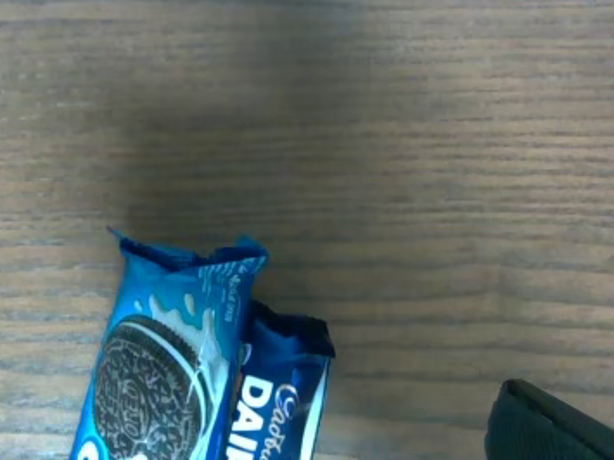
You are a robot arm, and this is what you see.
**What's the z-distance of the surface at x=402, y=270 from the camera?
(1) 12cm
(2) 22cm**
2

**how far apart the surface at x=376, y=248 and the surface at x=402, y=253
Report lengths in centimeters. A rough figure will do.**
1cm

**How far into the scene is the surface at x=582, y=63, counting from the camera?
(1) 25cm
(2) 48cm**
1

**Distance of the surface at x=393, y=187 from the lens?
(1) 23cm
(2) 41cm**
1

**how far away is the surface at x=76, y=147 from the camera in this shot
(1) 14cm
(2) 21cm
(3) 6cm
(4) 9cm**
2

**Camera-to-surface at x=376, y=248 range?
(1) 8cm
(2) 14cm
(3) 22cm**
3

**Which is at a greater distance from the camera, the surface at x=324, y=331 or the surface at x=402, y=253?
(1) the surface at x=324, y=331
(2) the surface at x=402, y=253**
2

